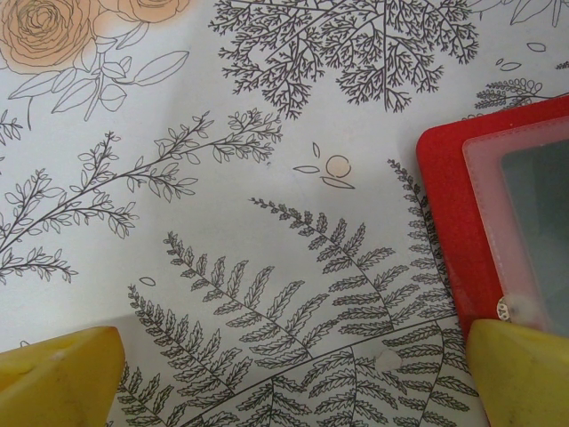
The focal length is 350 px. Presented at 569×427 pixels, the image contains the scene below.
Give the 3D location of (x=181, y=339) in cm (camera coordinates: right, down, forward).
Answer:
(-3.2, 3.7, 10.3)

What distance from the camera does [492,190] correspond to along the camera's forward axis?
0.095m

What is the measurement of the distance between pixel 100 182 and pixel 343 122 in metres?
0.080

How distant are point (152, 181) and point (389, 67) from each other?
0.084m

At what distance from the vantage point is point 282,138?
10.9cm

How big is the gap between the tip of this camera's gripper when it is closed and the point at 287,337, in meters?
0.007

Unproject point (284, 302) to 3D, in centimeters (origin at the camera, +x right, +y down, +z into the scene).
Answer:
(-0.1, 2.6, 10.2)

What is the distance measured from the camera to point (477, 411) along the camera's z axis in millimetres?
94

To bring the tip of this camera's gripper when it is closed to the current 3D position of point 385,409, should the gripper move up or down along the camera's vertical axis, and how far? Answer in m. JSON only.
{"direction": "down", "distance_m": 0.020}

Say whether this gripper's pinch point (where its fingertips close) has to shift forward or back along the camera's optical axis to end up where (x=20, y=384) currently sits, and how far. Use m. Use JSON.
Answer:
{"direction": "back", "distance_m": 0.029}

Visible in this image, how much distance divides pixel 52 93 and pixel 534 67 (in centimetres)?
15.7

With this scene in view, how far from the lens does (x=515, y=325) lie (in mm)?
85

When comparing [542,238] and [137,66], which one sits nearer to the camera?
[542,238]

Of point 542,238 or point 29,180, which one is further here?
point 29,180

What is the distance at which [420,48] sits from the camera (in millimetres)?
109

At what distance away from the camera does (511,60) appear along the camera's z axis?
10.7cm

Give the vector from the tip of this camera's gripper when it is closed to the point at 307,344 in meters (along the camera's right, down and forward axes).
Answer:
(0.004, 0.003, 0.006)

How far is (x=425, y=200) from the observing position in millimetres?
103

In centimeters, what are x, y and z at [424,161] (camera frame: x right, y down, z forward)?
(3.9, -1.5, 9.8)

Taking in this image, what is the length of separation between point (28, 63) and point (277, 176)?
0.322ft

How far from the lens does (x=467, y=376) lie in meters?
0.095

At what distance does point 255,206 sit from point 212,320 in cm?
3.6

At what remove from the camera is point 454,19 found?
110 millimetres

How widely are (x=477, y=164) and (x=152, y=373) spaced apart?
0.112m
